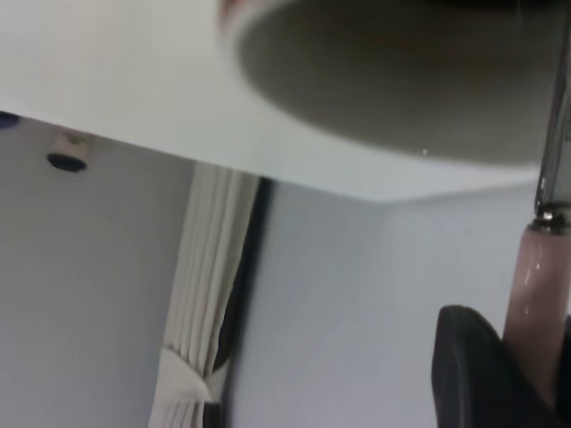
viewer distance to the spot at pixel [141, 305] (cm) = 122.1
the spot at pixel [352, 286] depth estimate (cm) = 75.1
the spot at pixel [352, 286] ↔ the spot at pixel [232, 183] distance (cm) = 44.6
the spot at pixel [86, 293] camera distance (cm) = 118.7
